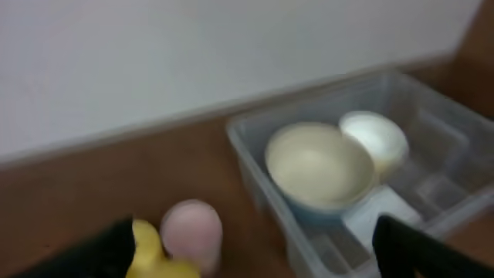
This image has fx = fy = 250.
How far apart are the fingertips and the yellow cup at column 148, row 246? roughly 279 millimeters
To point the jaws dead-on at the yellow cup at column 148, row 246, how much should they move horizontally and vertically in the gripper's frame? left: 128 millimeters; down: 192 millimeters
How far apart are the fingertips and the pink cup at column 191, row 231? roughly 273 millimeters
